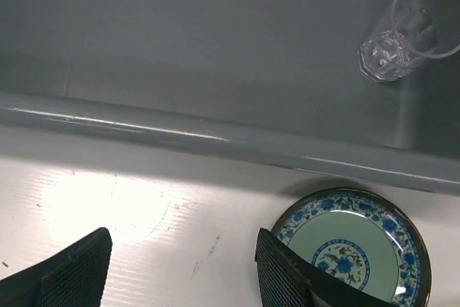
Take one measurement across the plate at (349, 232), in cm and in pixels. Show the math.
Actual size: about 13.2 cm
Edges: (295, 204), (430, 275)
Apparent size = sqrt((430 - 295)^2 + (275 - 204)^2) = 153 px
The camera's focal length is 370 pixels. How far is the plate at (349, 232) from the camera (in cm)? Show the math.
Depth = focal length * actual size / apparent size = 370 * 13.2 / 153 = 31.9 cm
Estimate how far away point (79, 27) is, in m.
0.35
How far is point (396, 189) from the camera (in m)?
0.34
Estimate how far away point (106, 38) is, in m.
0.34
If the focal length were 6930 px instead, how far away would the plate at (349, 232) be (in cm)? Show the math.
Depth = focal length * actual size / apparent size = 6930 * 13.2 / 153 = 597.9 cm
